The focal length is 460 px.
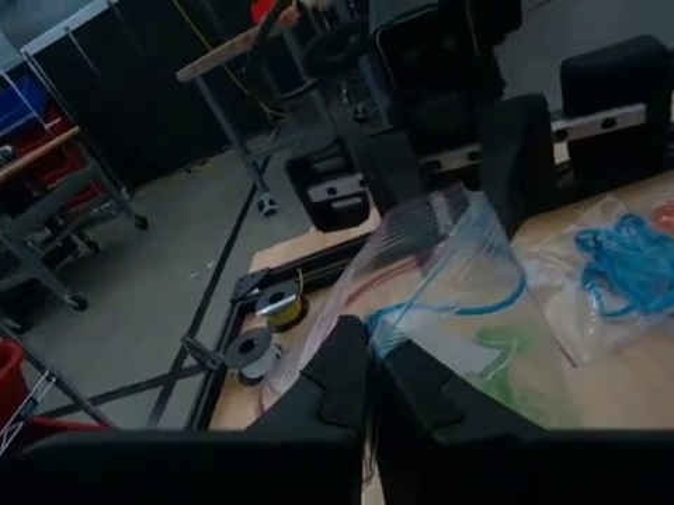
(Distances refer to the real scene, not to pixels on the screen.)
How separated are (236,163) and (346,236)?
3886 millimetres

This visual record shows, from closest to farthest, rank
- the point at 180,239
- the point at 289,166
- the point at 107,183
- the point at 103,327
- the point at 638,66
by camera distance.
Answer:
1. the point at 638,66
2. the point at 289,166
3. the point at 103,327
4. the point at 180,239
5. the point at 107,183

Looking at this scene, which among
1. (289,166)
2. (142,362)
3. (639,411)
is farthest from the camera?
(142,362)

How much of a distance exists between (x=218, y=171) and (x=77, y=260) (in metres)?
1.525

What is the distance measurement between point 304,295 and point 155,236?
11.086 ft

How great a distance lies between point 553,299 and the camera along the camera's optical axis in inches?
17.67

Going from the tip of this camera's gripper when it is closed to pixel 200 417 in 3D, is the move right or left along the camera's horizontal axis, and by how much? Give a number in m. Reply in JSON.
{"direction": "left", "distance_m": 0.167}

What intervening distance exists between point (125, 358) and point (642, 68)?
8.224ft

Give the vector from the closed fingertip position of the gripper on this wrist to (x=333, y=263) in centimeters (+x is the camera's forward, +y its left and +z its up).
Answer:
(55.4, 1.4, 0.5)

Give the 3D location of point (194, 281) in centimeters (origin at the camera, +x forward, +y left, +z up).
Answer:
(267.2, 84.5, -17.1)

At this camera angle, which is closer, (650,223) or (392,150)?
(392,150)

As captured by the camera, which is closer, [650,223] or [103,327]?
[650,223]

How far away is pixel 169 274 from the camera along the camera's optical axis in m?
2.935

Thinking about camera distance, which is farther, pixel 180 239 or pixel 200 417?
pixel 180 239

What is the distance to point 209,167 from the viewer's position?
15.397 ft

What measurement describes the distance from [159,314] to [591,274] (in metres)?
2.448

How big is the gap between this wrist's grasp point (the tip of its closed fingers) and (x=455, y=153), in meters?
0.151

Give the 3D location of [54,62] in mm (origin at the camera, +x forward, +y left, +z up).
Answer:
(4340, 2752, 1850)

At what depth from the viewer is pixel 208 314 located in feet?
7.477

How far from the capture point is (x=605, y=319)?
1.324 ft

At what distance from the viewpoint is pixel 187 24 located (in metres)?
4.135

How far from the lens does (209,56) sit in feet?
8.159

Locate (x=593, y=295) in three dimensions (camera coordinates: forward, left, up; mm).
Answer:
(429, -241, -40)

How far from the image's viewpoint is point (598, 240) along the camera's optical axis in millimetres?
457

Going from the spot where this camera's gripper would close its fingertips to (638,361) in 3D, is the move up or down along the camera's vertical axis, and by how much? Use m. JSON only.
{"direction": "down", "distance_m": 0.067}

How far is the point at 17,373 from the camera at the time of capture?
1.009 metres

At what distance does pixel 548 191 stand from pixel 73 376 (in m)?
2.731
